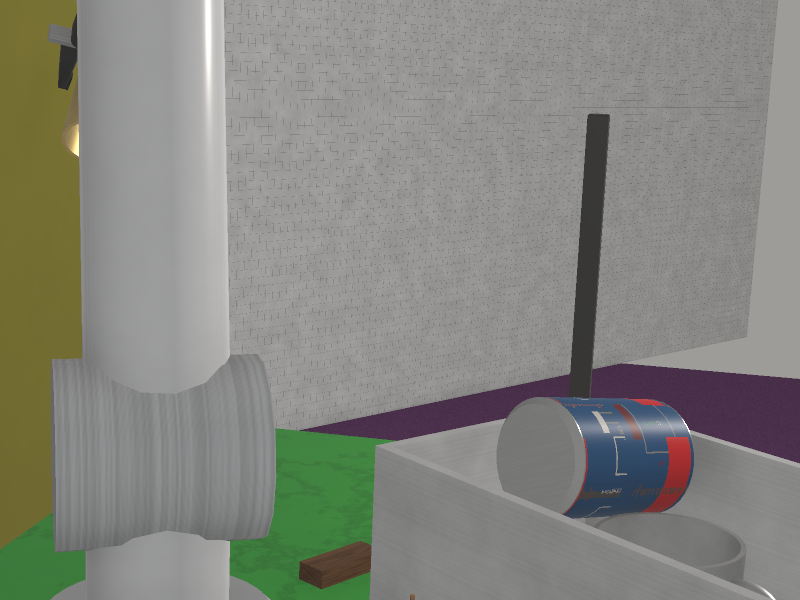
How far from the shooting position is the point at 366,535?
98.8 cm

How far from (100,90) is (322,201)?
3.510m

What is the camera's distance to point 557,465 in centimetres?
77.0

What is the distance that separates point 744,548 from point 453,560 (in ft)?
0.558

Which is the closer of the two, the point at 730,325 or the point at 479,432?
the point at 479,432

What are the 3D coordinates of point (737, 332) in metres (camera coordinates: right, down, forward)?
(1.547, 0.149, 5.991)

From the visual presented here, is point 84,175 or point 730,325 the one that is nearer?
point 84,175

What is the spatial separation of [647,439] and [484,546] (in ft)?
0.426

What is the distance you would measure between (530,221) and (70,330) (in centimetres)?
380.2

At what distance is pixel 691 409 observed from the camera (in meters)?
4.764

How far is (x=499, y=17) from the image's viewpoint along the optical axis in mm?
4615

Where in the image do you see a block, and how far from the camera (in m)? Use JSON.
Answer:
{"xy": [336, 565], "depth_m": 0.895}

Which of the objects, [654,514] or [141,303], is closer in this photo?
[141,303]

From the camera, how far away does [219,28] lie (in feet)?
2.420

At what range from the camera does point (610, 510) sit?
0.796 metres

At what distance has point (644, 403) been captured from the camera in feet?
2.722

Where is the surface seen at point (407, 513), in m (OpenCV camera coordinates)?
(0.005, 0.129, 0.793)

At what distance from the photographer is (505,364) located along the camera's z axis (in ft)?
16.231
